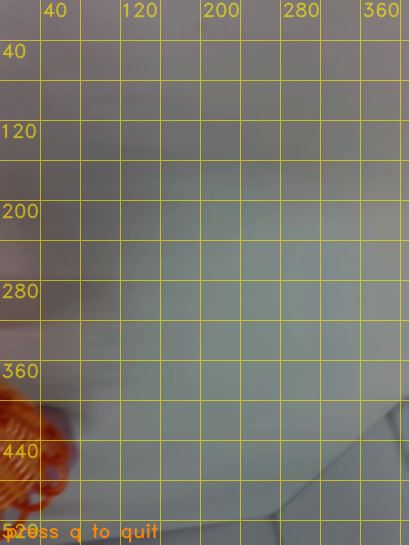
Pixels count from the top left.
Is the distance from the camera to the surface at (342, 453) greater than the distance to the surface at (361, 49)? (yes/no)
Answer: Yes.
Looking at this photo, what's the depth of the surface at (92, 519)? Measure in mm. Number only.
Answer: 646
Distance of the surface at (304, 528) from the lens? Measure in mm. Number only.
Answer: 648
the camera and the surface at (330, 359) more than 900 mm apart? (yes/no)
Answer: No.
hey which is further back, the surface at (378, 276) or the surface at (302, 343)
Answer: surface at (302, 343)
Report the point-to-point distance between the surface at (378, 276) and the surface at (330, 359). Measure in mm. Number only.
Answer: 103
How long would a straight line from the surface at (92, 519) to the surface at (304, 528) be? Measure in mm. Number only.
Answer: 262
